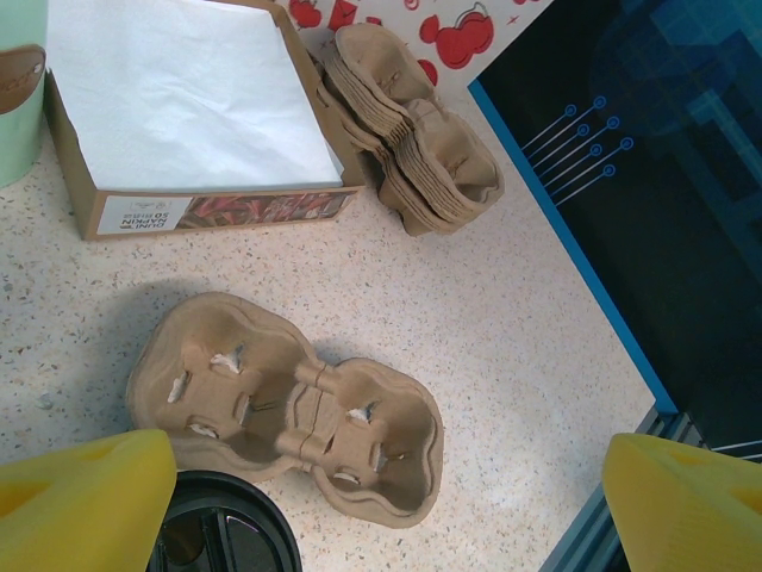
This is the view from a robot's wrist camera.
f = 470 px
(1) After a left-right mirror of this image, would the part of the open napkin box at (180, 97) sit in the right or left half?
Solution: Right
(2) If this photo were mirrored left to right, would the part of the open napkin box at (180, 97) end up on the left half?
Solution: No
